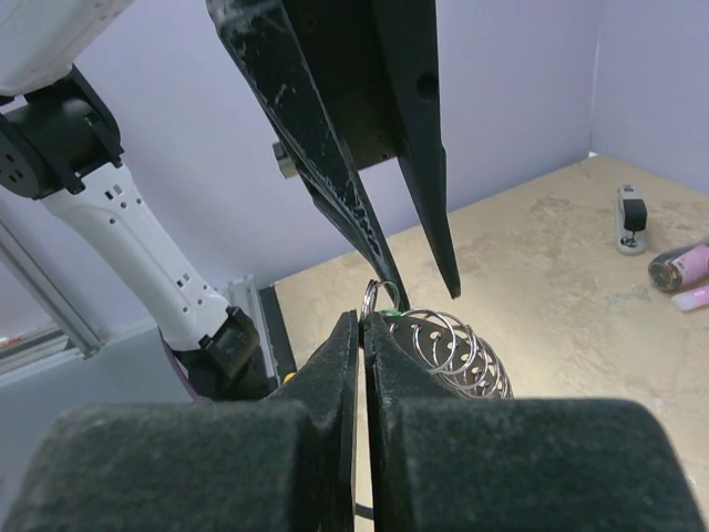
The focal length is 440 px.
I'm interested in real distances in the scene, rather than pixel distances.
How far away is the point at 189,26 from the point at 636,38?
0.710m

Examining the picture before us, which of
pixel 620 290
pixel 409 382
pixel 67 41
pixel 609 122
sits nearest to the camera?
pixel 409 382

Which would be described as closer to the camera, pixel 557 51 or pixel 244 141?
pixel 244 141

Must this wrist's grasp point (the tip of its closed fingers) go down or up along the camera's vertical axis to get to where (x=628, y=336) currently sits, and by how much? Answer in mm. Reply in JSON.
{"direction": "down", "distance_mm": 62}

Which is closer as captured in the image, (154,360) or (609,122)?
(154,360)

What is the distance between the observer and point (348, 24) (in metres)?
0.147

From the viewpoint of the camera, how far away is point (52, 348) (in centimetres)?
78.2

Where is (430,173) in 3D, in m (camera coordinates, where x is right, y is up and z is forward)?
(0.025, 0.036, 0.161)

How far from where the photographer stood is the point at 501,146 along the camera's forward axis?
84.0 cm

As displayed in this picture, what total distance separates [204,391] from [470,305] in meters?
0.373

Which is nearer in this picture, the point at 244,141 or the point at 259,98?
the point at 259,98

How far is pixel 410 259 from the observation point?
752 mm

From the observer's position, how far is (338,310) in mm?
693

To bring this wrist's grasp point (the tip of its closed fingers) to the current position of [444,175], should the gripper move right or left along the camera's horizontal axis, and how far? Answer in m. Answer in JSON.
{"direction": "right", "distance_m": 0.033}

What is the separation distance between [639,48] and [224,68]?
67.6cm

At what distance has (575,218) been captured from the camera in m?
0.729

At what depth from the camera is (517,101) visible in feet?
2.629

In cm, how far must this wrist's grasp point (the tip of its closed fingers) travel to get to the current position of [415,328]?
2.1

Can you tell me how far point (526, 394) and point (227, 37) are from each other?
0.478 metres

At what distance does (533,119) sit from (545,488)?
36.06 inches

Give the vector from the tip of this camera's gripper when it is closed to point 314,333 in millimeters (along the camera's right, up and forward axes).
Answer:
(-72, -78, 516)

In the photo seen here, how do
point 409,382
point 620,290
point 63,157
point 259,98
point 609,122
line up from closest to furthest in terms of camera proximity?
point 409,382 → point 259,98 → point 63,157 → point 620,290 → point 609,122

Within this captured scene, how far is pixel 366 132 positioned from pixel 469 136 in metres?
0.675

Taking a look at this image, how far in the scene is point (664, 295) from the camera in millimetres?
554

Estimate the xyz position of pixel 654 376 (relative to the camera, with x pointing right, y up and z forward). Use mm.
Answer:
(320, -114, 471)

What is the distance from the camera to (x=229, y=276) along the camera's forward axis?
2.621 feet

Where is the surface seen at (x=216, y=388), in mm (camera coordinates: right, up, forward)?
(-163, -131, 486)
